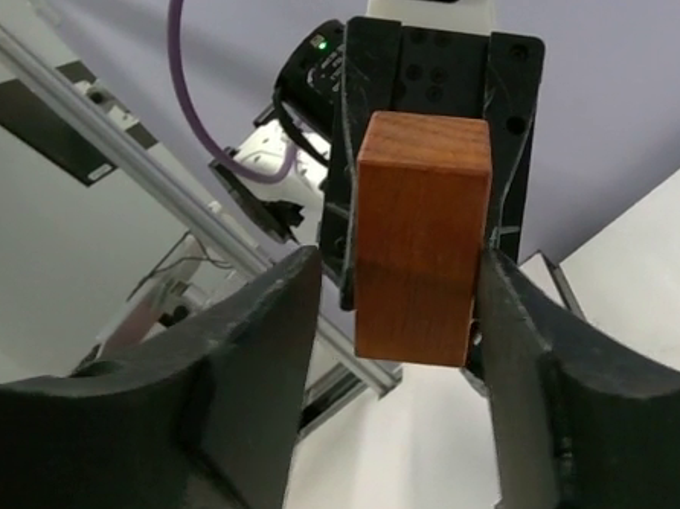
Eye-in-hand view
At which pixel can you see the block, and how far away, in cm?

<420, 235>, 14.4 cm

